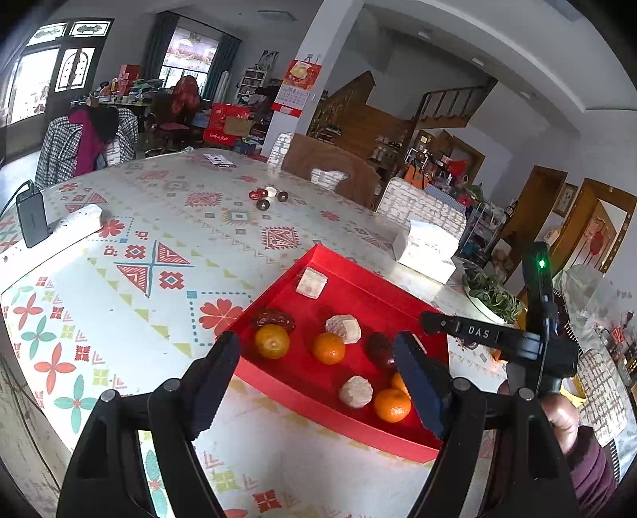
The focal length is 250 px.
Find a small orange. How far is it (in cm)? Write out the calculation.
Pixel: (270, 338)
Opposite edges: (254, 341), (289, 341)
Span in pixels = 289 − 254 = 35 px
Physical span ≈ 3.1 cm
Depth = focal length × physical span / span in pixels = 250 × 3.1 / 35 = 22.1 cm
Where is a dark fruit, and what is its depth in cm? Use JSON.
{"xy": [379, 346], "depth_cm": 25.8}
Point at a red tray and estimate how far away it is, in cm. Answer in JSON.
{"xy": [306, 385], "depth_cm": 21.1}
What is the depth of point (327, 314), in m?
0.30
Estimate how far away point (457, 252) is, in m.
3.54
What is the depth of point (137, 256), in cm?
25.5
